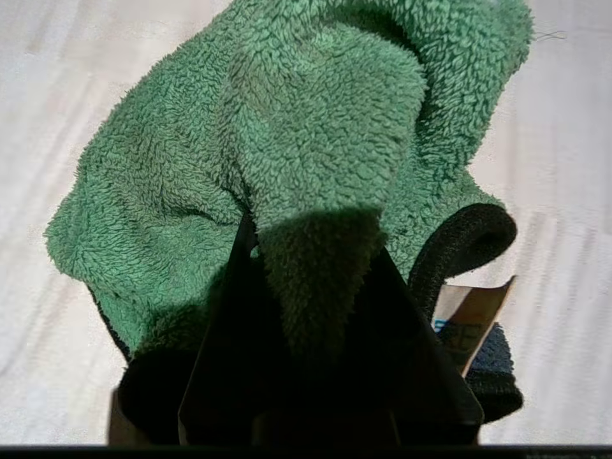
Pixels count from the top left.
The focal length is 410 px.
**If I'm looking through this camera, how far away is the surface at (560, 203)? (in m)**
about 0.216 m

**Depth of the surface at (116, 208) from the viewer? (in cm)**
about 11.3 cm

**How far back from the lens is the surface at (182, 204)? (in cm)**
about 11.2 cm

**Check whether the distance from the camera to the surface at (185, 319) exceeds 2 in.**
yes

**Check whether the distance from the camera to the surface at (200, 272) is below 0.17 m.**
yes

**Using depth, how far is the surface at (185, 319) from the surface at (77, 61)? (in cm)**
about 14.4 cm

